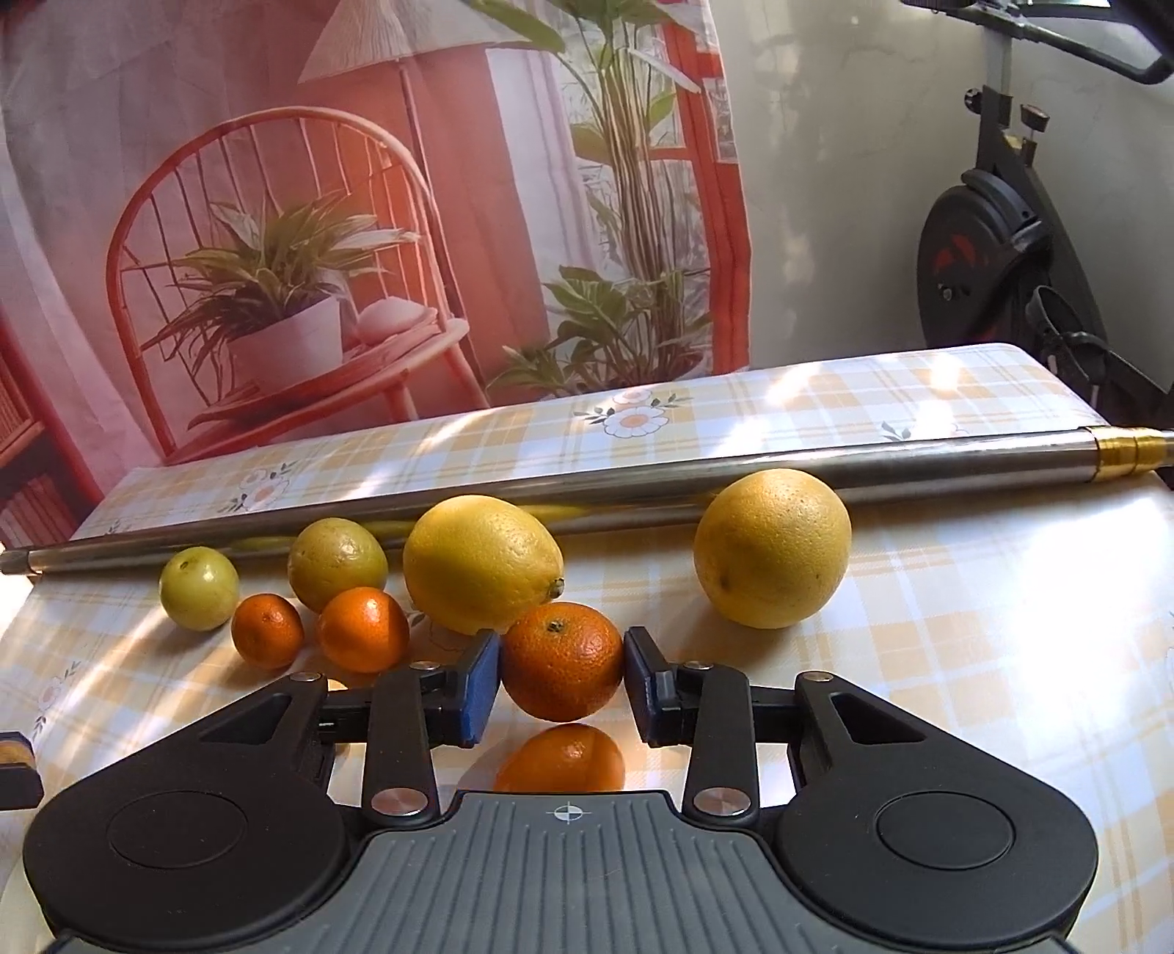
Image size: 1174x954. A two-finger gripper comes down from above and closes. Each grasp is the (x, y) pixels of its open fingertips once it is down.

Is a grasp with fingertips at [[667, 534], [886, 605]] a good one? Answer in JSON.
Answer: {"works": true}

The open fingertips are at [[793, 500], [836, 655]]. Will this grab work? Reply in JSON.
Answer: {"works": true}

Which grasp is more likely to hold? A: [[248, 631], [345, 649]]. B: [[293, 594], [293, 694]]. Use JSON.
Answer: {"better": "B", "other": "blocked"}

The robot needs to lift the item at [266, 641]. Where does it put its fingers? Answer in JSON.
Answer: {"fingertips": [[231, 666], [324, 619]]}

